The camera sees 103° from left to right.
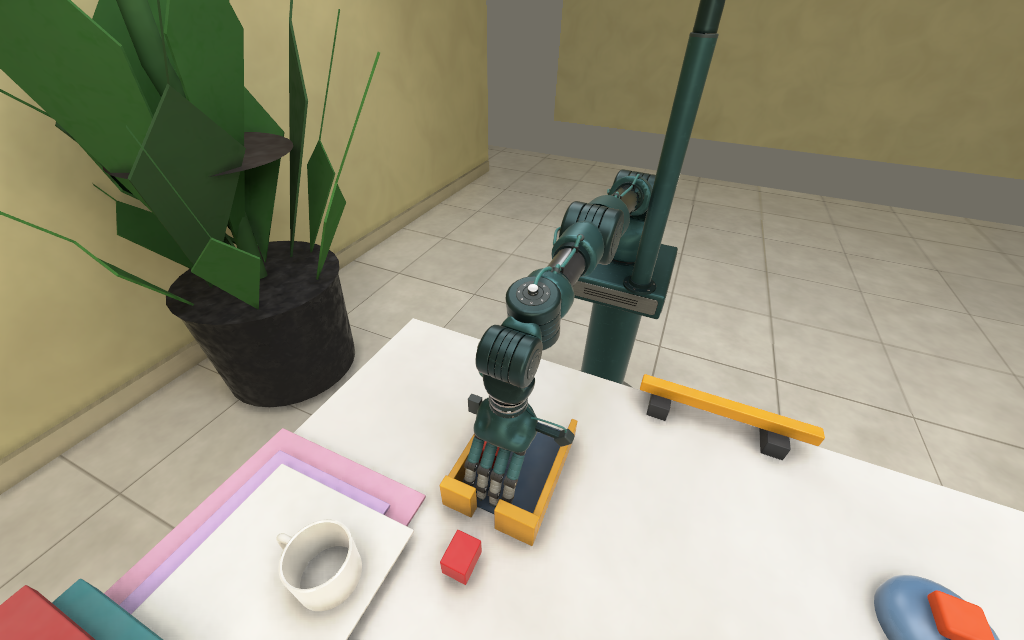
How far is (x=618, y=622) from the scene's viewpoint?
0.551 meters

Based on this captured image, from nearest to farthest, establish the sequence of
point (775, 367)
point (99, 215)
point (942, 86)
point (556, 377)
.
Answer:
1. point (556, 377)
2. point (99, 215)
3. point (775, 367)
4. point (942, 86)

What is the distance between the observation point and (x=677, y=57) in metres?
5.046

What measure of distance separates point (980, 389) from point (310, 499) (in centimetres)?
287.8

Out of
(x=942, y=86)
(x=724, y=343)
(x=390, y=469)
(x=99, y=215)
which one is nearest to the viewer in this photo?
(x=390, y=469)

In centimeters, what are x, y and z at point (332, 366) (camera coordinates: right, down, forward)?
(-79.7, 20.6, 181.4)

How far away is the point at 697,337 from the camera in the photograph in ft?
7.260

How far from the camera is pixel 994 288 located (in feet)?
8.770

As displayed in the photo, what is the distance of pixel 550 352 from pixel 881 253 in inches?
109.23

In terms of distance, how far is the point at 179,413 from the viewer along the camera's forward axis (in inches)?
68.48

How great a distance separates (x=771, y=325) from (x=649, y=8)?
4.564 m

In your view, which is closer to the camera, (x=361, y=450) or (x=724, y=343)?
(x=361, y=450)

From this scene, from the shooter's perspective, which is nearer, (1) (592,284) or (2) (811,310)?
(1) (592,284)

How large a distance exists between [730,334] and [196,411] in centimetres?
261.3

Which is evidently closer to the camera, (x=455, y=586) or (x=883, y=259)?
(x=455, y=586)

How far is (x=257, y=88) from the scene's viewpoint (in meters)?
1.910

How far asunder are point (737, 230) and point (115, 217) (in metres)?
3.743

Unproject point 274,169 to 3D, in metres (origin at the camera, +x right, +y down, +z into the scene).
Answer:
(-0.935, -0.593, 1.609)

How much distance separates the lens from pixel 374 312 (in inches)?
91.35

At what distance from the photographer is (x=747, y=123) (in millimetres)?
5132

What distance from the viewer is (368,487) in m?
0.684

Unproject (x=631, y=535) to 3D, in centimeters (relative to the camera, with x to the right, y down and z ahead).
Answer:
(18.7, 33.8, 64.0)

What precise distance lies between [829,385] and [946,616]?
174.6 centimetres
